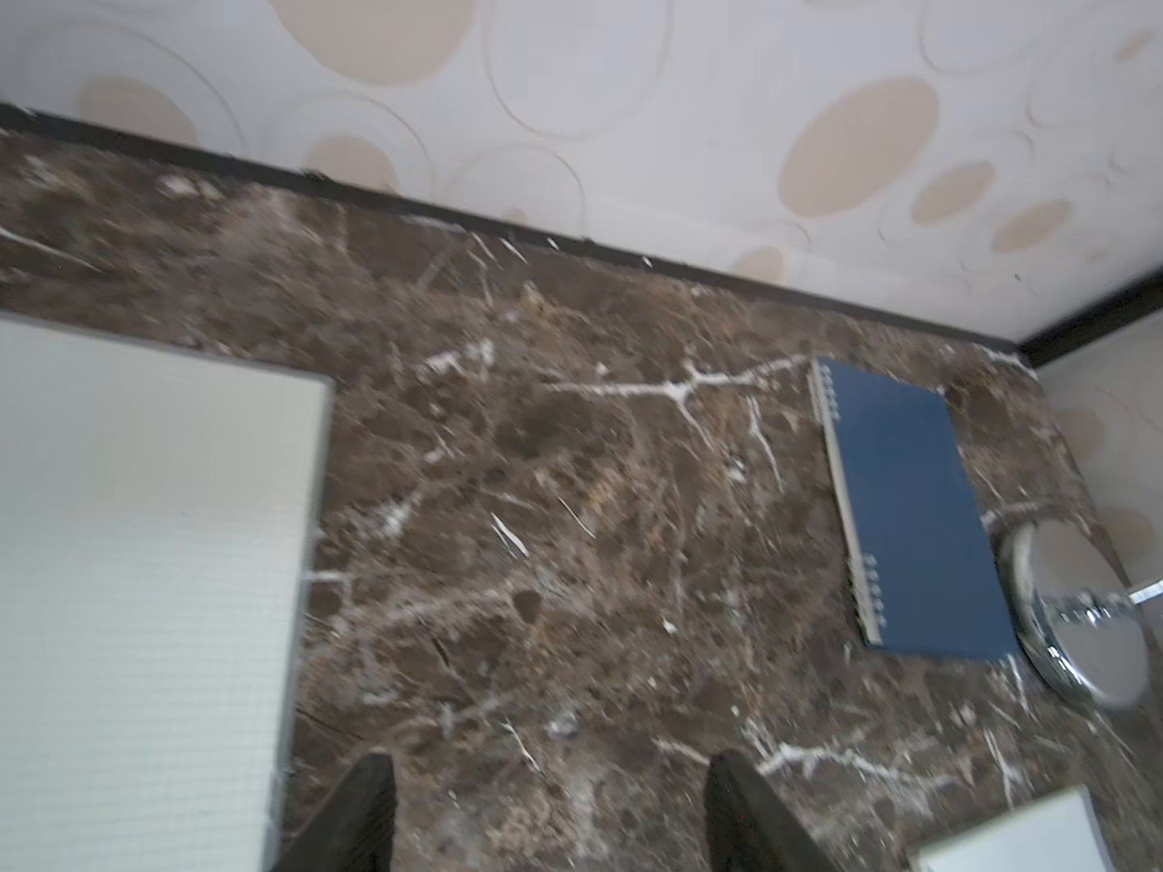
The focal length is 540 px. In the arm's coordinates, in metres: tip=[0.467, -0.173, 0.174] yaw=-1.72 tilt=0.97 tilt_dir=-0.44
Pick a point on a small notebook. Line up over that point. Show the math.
Small notebook: at (60, 613)
Going straight down, the gripper lands at: (401, 760)
Error right in the picture ≈ -0.134 m
Error up in the picture ≈ 0.048 m
Picture right, in the arm's axes = (cos(yaw), sin(yaw)) = (cos(-1.72), sin(-1.72)) = (-0.149, -0.989)
Picture up, in the arm's axes = (-sin(yaw), cos(yaw)) = (0.989, -0.149)
Move = error right * picture right + error up * picture up = -0.134 * (-0.149, -0.989) + 0.048 * (0.989, -0.149) = (0.067, 0.125) m
Goal = tip + move = (0.467, -0.173) + (0.067, 0.125) = (0.534, -0.048) m
Distance to move = sqrt(0.067^2 + 0.125^2) = 0.142 m
Lined up before the move (within 0.02 m)? 0.142 >= 0.02, so no
